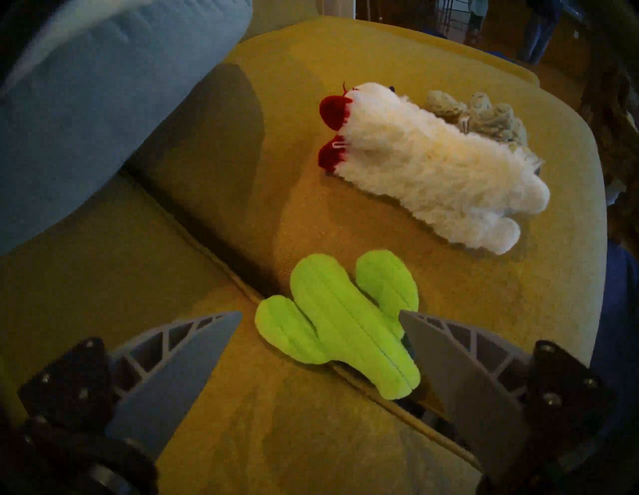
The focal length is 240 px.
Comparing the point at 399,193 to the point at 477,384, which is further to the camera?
the point at 399,193

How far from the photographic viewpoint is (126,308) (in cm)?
15.8

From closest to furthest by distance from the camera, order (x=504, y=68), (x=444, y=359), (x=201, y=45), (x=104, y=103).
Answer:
(x=444, y=359), (x=104, y=103), (x=201, y=45), (x=504, y=68)

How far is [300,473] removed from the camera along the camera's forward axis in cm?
11.1

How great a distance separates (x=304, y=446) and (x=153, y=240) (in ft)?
0.658

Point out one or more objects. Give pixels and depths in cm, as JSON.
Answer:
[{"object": "lime-green cactus", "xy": [340, 326], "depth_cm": 14.4}]

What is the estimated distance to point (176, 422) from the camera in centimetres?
6.4

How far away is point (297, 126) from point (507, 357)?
24.7cm

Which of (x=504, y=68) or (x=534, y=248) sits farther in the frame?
(x=504, y=68)

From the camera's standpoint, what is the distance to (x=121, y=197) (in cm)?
23.3

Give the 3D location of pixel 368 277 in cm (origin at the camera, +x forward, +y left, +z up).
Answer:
(15.3, -3.1, -1.8)

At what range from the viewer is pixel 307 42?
34.9 centimetres

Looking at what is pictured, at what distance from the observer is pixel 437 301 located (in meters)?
0.162

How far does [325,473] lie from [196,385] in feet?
0.306

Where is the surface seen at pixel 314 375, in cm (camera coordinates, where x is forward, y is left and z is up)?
(14.8, 0.3, -8.0)

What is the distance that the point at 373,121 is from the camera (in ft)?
0.475

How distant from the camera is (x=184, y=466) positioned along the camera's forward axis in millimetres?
107
